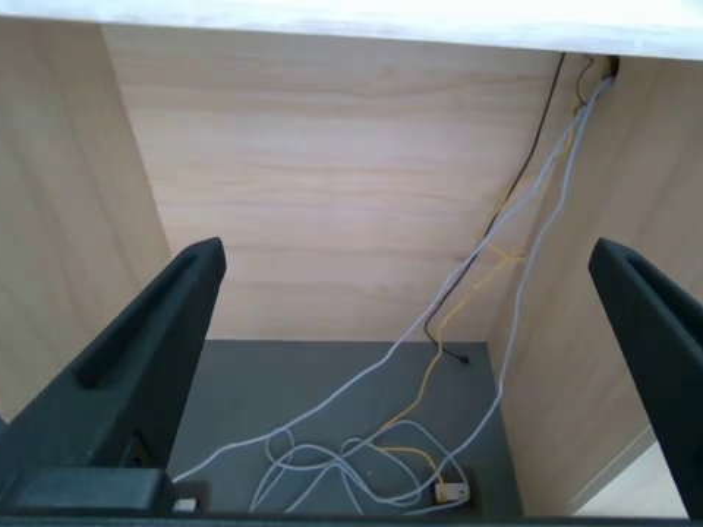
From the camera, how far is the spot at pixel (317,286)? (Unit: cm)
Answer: About 108.1 cm.
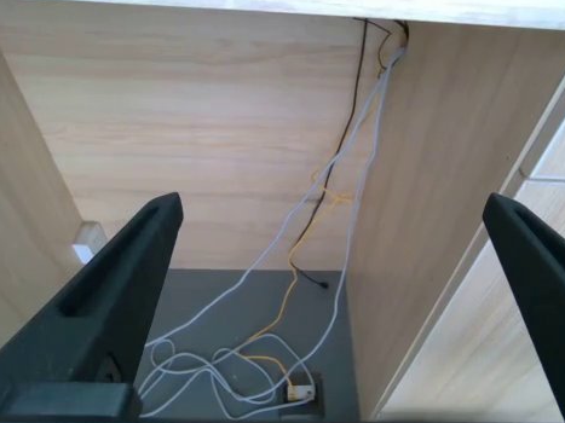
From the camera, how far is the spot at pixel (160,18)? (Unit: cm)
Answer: About 74.8 cm.
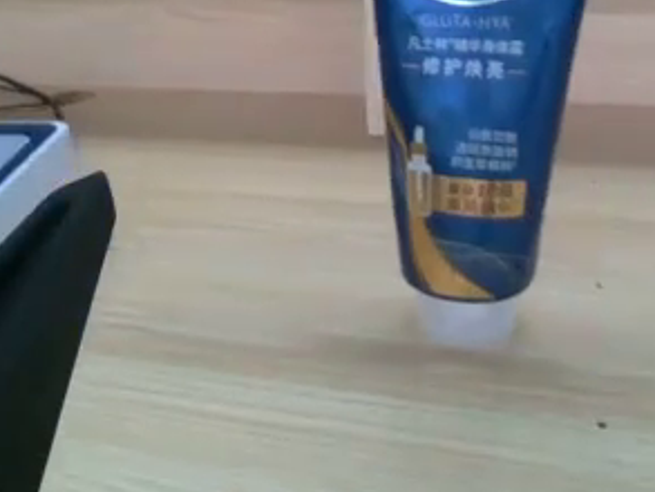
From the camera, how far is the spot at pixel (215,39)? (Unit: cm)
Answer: About 69.5 cm.
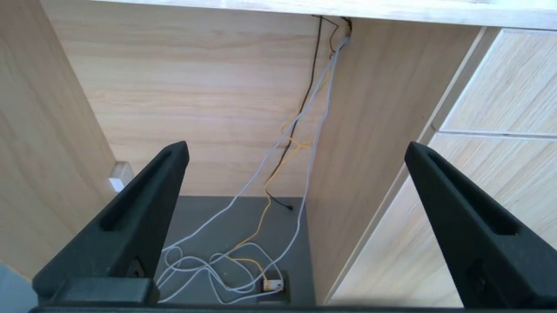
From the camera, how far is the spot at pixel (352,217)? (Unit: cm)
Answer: About 65.6 cm.
